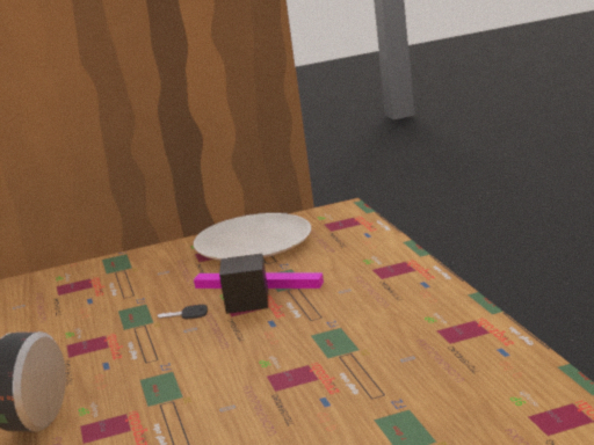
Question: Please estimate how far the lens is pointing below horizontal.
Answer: 20°

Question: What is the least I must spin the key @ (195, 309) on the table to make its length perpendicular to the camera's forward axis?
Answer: 1°

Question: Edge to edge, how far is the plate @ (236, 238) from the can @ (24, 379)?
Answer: 29.5 cm

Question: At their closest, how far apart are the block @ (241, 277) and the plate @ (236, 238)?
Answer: 7.4 cm

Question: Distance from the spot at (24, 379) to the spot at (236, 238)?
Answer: 44.8 cm

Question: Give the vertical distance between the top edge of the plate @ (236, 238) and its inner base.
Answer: 0.9 cm

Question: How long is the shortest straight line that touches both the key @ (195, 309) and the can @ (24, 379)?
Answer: 16.3 cm

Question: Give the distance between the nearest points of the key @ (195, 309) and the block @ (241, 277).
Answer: 2.0 cm

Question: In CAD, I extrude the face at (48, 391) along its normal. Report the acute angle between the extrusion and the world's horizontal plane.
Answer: 0°

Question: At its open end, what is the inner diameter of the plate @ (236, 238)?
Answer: 14.2 cm

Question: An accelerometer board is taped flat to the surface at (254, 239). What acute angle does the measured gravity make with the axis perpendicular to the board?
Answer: 0°

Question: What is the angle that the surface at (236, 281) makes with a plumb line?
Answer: 0°

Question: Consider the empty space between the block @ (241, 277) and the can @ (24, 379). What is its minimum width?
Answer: 19.4 cm

